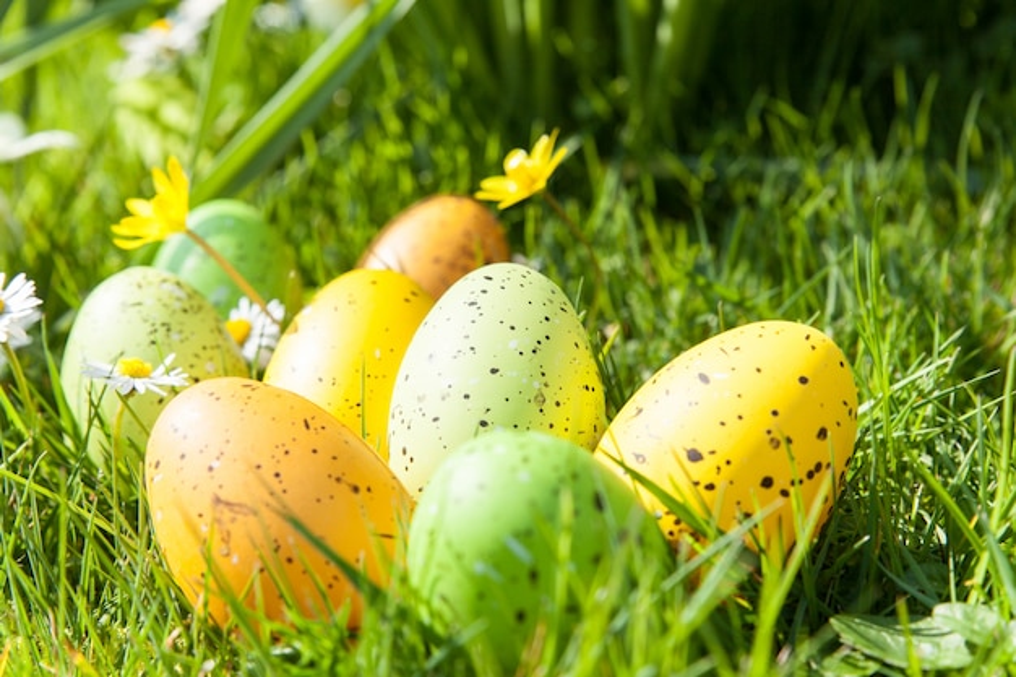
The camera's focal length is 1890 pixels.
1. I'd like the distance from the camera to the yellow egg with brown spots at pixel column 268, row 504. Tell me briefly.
Its depth is about 0.324m.
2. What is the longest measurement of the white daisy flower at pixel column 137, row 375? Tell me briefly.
0.021m end to end.
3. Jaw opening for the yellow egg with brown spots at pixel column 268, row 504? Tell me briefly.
Close to 0.041m.
